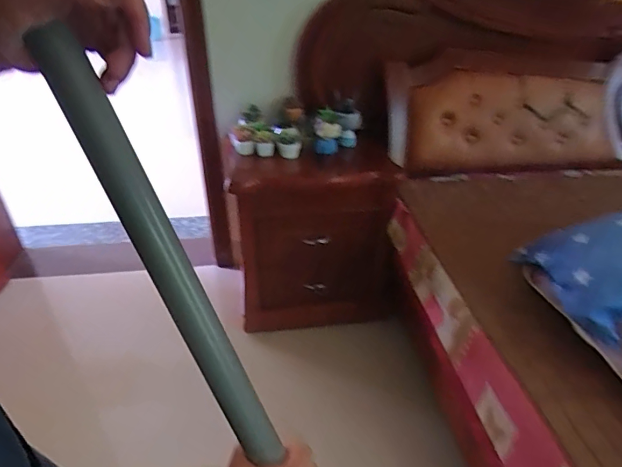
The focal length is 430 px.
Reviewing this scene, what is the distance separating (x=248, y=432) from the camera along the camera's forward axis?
36.6cm

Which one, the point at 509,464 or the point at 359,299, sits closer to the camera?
the point at 509,464

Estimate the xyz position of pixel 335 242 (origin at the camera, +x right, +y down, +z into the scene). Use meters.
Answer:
(0.079, 0.030, 1.351)

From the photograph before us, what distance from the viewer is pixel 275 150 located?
132.3 cm

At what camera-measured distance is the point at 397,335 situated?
134.5cm

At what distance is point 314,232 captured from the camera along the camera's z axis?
4.410 ft

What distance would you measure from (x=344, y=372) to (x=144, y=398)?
1.562 m

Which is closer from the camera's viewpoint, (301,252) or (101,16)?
(101,16)

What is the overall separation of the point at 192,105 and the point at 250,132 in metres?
0.281

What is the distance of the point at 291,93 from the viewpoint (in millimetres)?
1381

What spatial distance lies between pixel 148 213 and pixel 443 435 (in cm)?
106.6

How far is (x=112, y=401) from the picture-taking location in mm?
2311

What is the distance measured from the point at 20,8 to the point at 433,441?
1.202m

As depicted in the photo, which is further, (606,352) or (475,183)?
(475,183)

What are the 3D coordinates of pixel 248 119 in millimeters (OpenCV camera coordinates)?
(-204, -373, 1390)

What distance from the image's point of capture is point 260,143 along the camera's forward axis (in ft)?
4.392

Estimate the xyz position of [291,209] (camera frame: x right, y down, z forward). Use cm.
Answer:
(-6.2, -7.4, 132.1)

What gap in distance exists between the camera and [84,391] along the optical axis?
225.8 centimetres

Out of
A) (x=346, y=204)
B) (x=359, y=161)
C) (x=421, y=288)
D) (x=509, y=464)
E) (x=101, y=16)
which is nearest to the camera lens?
(x=101, y=16)

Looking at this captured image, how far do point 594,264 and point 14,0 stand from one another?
917mm

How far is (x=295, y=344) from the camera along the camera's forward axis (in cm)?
147.5

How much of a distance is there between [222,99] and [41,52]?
1.183 metres

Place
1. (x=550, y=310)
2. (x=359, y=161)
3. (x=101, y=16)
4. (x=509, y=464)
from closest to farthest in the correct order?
1. (x=101, y=16)
2. (x=509, y=464)
3. (x=550, y=310)
4. (x=359, y=161)
